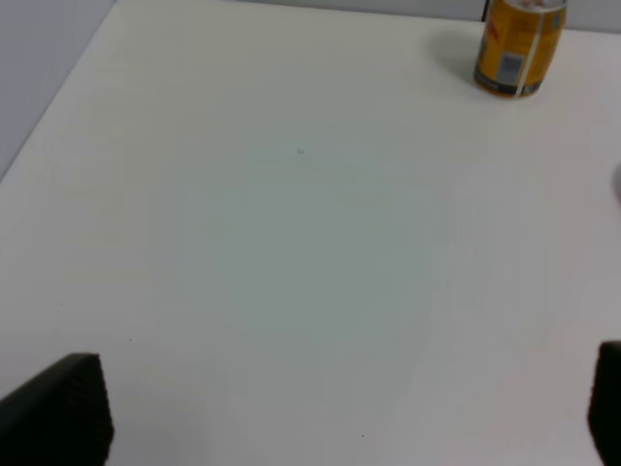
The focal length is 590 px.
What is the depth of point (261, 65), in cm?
58.2
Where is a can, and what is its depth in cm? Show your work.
Pixel: (519, 47)
Opposite edges: (483, 36), (553, 53)
Size in pixels = √((553 - 483)² + (53 - 36)²) = 72 px
True size ≈ 6.2 cm
Distance = focal length × true size / size in pixels = 590 × 6.2 / 72 = 50.8 cm
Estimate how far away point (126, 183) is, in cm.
47.3
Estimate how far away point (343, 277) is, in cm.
41.7
